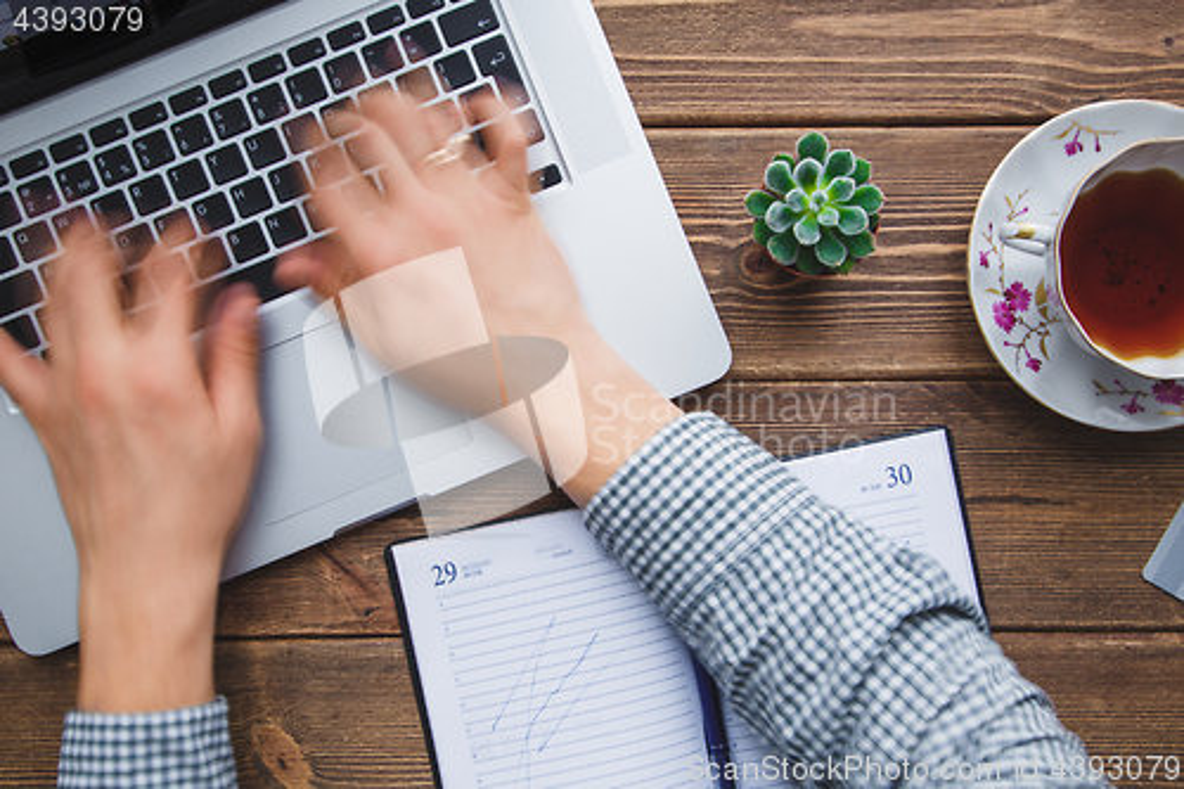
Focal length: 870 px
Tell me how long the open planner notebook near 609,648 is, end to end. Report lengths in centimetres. Looks like 27.2 cm.
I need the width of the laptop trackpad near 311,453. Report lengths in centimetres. Maybe 9.3 cm.
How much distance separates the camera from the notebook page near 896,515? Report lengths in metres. Close to 0.416 m.
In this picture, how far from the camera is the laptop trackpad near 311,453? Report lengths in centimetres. Its depth is about 39.3 cm.
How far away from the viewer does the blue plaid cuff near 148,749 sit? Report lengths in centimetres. Estimated at 36.2 cm.
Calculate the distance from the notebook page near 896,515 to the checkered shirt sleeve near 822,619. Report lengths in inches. Estimated: 3.6 in.
